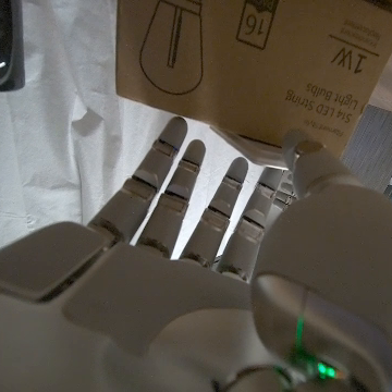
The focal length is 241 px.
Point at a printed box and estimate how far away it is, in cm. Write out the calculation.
Position in the image: (252, 65)
Endpoints: (118, 76), (379, 76)
Span in pixels = 379 - 118 = 261 px
True span ≈ 15.2 cm
Distance = focal length * true span / span in pixels = 241 * 15.2 / 261 = 14.0 cm
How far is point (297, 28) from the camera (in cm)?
13.1
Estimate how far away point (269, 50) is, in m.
0.13
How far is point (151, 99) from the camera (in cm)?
14.0
